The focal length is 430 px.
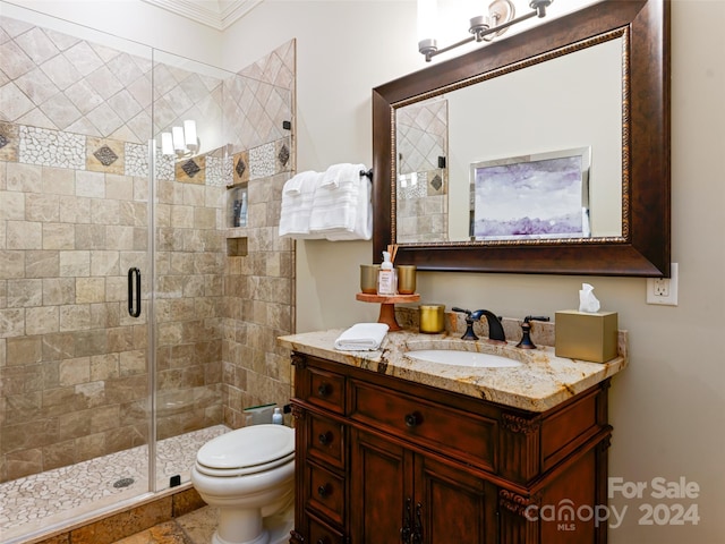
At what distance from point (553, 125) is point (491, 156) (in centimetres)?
24

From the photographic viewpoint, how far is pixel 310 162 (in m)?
2.45

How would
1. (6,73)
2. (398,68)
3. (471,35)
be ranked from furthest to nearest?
1. (6,73)
2. (398,68)
3. (471,35)

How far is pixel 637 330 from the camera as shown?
1.29 metres

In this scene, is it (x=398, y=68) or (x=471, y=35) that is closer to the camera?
(x=471, y=35)

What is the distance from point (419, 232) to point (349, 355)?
0.70 meters

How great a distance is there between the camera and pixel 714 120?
3.77ft

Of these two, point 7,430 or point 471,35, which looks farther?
point 7,430

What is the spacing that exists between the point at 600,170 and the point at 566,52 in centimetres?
41

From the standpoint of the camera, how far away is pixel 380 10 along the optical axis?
79.5 inches

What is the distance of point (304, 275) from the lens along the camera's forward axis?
2.51 meters

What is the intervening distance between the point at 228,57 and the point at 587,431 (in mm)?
3324

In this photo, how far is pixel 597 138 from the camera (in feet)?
4.42

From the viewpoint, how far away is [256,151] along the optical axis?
9.25ft

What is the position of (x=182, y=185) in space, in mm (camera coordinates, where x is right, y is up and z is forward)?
(-1139, 550, 2734)

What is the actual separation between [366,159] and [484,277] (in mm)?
856

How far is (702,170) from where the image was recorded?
1169 millimetres

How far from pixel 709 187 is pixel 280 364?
2.17m

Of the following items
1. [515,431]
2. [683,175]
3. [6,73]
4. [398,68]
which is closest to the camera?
[515,431]

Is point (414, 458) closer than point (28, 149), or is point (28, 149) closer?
point (414, 458)

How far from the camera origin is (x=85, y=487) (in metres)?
2.28

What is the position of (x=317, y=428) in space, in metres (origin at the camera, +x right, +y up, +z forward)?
(-0.16, -0.57, 1.57)

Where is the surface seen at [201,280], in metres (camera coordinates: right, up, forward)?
(-1.07, -0.06, 2.84)
